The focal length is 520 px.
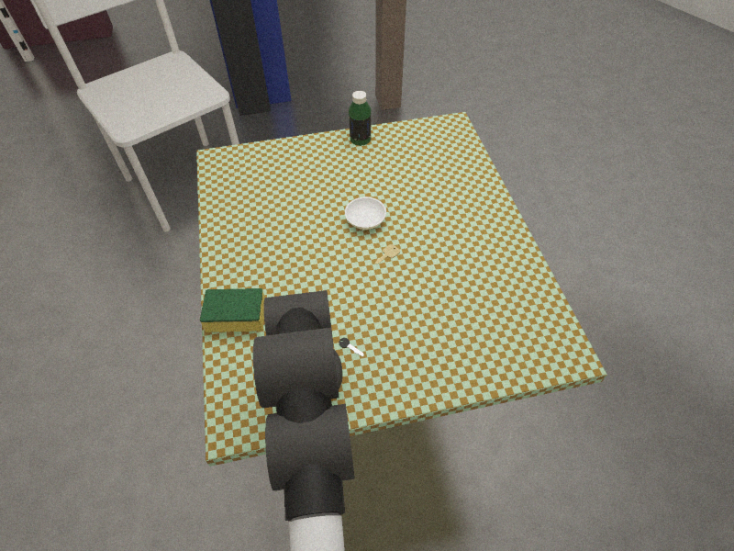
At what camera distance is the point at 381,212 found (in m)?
1.07

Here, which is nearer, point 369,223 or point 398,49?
point 369,223

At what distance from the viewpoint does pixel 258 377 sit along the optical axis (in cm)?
54.5

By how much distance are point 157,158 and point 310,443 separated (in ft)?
7.15

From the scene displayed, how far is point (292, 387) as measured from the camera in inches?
21.69

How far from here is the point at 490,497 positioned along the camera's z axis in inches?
58.60

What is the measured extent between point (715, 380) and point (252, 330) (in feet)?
5.17

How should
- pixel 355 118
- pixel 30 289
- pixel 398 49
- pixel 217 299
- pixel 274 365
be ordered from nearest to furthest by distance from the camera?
pixel 274 365, pixel 217 299, pixel 355 118, pixel 30 289, pixel 398 49

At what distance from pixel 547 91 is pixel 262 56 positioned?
1437mm

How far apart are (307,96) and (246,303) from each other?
2.00 metres

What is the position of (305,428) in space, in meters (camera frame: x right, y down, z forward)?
(-0.063, 0.158, 0.536)

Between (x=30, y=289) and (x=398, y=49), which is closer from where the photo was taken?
(x=30, y=289)

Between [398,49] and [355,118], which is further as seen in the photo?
[398,49]

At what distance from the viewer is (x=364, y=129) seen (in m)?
1.18

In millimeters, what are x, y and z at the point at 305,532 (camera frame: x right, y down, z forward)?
(-60, 248, 499)

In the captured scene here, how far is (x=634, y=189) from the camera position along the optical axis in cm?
223.0

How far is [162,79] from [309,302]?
163.4 centimetres

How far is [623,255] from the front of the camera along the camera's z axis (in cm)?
201.3

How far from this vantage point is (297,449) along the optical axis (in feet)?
1.72

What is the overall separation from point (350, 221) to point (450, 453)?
88.2cm

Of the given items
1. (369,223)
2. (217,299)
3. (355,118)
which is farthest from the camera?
(355,118)

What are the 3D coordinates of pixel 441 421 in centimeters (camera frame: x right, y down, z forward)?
(23.5, 45.7, 162.5)

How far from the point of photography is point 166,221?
6.818 feet
